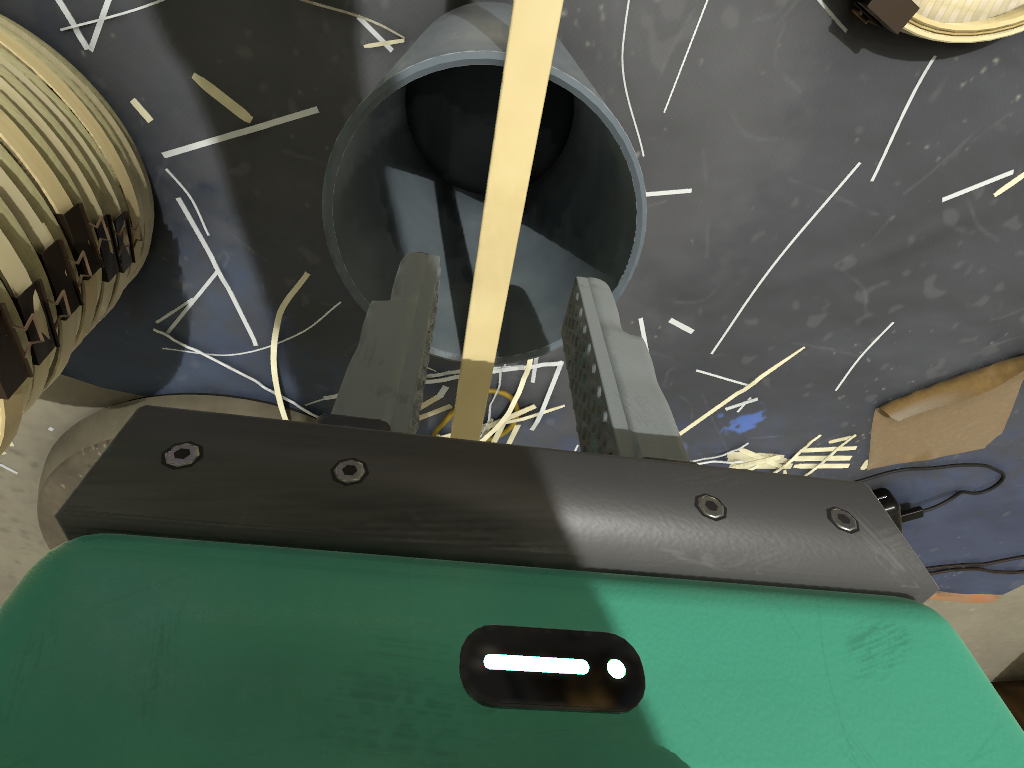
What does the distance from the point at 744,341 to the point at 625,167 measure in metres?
0.30

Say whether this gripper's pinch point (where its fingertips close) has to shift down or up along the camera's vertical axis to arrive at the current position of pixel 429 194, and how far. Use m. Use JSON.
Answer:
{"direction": "up", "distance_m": 0.085}

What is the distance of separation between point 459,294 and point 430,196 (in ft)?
0.32

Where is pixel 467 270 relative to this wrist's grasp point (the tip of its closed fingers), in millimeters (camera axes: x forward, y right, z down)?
(112, -20, -31)

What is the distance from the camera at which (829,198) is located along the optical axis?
37.4 centimetres

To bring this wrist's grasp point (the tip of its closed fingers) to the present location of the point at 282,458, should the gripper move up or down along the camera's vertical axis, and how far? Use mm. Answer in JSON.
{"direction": "down", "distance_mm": 36}

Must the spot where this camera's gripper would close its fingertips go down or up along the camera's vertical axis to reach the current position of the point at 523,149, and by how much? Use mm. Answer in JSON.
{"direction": "up", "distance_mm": 45}

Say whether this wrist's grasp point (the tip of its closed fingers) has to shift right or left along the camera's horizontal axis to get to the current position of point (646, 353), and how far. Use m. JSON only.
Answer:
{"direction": "right", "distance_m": 0.035}

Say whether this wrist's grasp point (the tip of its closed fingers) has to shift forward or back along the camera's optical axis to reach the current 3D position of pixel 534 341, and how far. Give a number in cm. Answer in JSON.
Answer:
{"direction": "forward", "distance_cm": 5.9}

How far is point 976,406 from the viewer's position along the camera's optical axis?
498 millimetres

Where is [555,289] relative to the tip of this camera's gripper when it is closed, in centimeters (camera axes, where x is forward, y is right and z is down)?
(8.1, 2.2, -1.6)

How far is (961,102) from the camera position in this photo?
1.110 feet

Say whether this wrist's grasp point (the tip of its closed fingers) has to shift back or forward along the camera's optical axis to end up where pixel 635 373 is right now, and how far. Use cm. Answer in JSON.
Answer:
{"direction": "back", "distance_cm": 3.9}

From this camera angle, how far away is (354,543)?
0.06m

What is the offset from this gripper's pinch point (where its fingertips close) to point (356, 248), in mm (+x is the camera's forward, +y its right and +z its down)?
(44, -57, -25)

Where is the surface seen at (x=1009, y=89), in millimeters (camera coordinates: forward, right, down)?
(334, 305, -181)

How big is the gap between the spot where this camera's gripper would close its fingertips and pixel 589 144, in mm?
156

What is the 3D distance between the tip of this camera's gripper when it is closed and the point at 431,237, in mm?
137

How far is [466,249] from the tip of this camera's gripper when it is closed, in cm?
14.0

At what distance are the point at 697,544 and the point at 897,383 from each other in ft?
1.69
